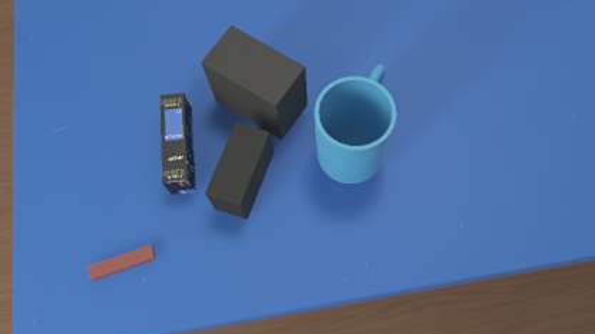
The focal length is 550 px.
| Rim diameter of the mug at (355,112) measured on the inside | 7.1 cm |
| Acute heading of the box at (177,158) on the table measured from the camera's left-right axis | 84° |
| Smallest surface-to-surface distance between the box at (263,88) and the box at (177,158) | 2.8 cm |
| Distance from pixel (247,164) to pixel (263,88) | 7.8 cm |
